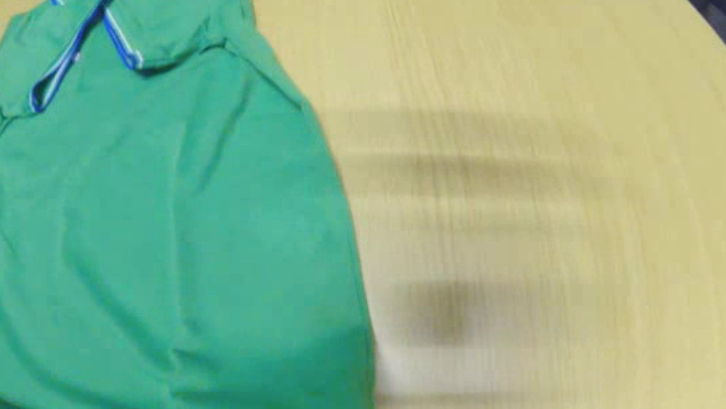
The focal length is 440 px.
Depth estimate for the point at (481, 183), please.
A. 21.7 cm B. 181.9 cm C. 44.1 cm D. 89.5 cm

A.

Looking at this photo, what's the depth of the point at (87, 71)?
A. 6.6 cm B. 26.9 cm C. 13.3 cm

B.

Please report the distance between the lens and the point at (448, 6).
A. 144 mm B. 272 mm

B.

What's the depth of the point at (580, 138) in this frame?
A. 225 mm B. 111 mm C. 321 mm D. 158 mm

A.

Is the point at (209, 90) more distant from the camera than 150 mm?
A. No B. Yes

B.

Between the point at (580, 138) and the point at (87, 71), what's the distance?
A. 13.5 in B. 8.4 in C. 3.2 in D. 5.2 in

A.

